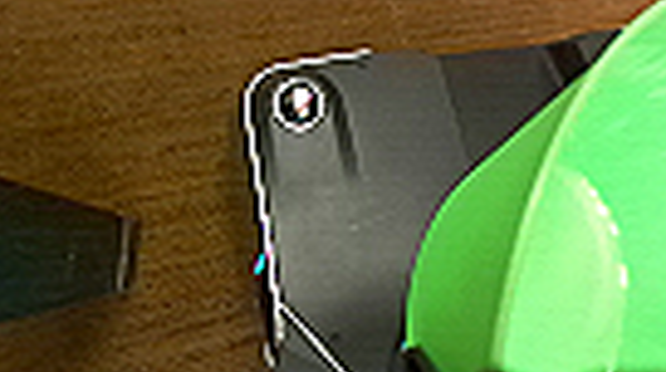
> I'd like to know the distance between the surface at (183, 222) and the surface at (418, 330).
[A] 51.5 inches
[B] 25.1 inches
[B] 25.1 inches
> What depth would a depth sensor at the camera report for the surface at (188, 193)?
[A] 28.6 inches
[B] 110.0 inches
[C] 56.1 inches
[D] 14.6 inches
[A] 28.6 inches
> Estimate the distance between the camera and the surface at (423, 61).
[A] 20.6 inches
[B] 7.4 inches
[C] 12.3 inches
[A] 20.6 inches
> How far off is the surface at (188, 193) from the surface at (149, 75)?
[A] 16.5 inches
[B] 8.3 inches
[B] 8.3 inches
> Could you estimate how far the surface at (183, 222) is from the camera?
[A] 28.3 inches
[B] 56.5 inches
[A] 28.3 inches
> What is the direct line distance between the surface at (438, 80) and the surface at (423, 61)?
1.2 inches
> Verify: the surface at (418, 330) has smaller depth from the camera than the surface at (438, 80).
[A] No
[B] Yes
[B] Yes
